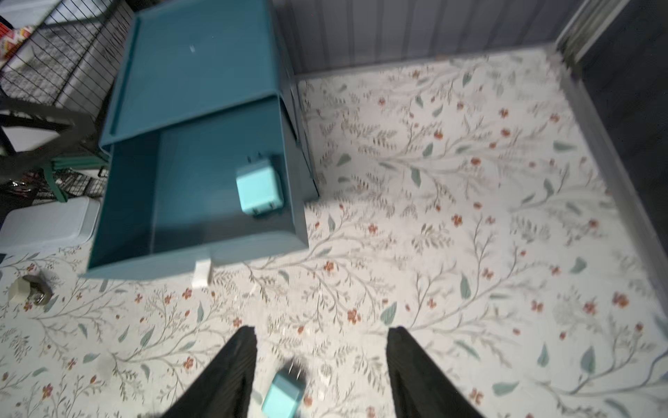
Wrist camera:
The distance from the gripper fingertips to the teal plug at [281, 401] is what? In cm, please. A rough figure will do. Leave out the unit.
27
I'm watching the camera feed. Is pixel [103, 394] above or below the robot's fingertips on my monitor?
below
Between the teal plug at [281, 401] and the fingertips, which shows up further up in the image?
the fingertips
